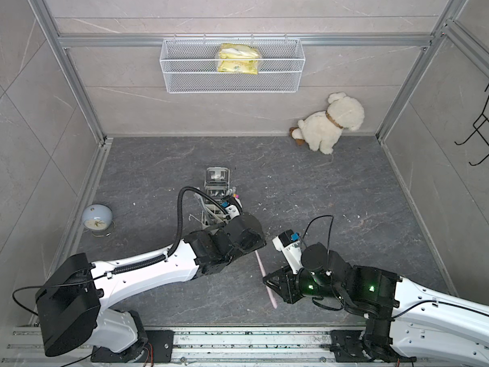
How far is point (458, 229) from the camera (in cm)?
89.6
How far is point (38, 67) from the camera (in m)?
0.874
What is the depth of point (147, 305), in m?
0.821
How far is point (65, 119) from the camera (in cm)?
104.7
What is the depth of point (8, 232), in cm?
77.1
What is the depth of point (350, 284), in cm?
56.6
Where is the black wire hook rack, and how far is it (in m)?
(483, 118), 0.775 m
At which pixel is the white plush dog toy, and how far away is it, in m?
(321, 131), 1.116 m
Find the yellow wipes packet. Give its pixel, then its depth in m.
(234, 58), 0.895 m
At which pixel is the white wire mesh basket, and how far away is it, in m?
(205, 65), 0.918 m
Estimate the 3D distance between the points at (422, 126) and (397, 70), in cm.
21.6
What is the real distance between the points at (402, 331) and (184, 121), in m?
0.969
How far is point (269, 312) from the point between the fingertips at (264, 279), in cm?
14.9
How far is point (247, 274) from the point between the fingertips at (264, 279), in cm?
15.6
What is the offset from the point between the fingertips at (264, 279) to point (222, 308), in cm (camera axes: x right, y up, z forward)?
-10.3, -11.5, 8.5
